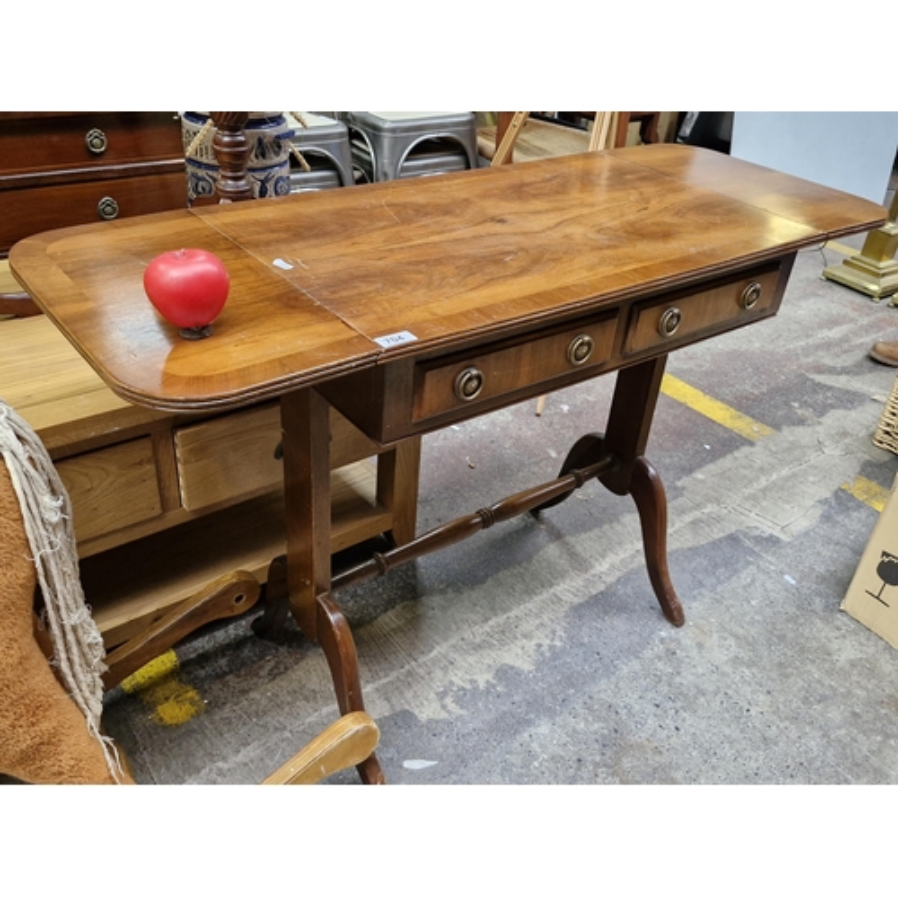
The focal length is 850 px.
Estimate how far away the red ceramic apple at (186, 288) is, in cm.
99.9
